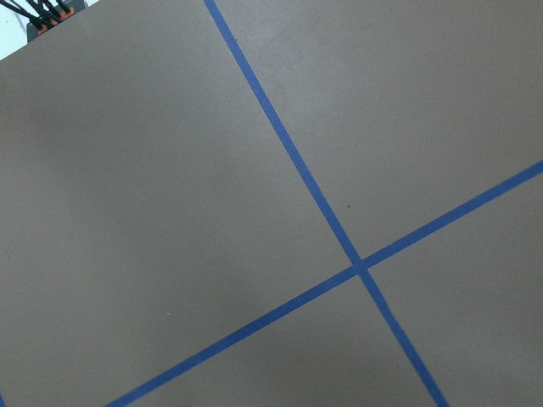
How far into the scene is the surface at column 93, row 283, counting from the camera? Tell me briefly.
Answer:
Depth: 40.7 cm.
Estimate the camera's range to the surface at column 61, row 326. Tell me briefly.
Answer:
Its depth is about 40.6 cm.
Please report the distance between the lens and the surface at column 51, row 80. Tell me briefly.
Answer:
That's 44.1 cm.
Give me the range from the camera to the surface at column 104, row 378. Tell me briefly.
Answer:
Roughly 39.3 cm from the viewpoint.
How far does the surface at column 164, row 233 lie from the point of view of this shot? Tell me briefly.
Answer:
40.5 cm, roughly.
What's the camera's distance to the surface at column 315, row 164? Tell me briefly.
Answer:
It's 39.5 cm away.
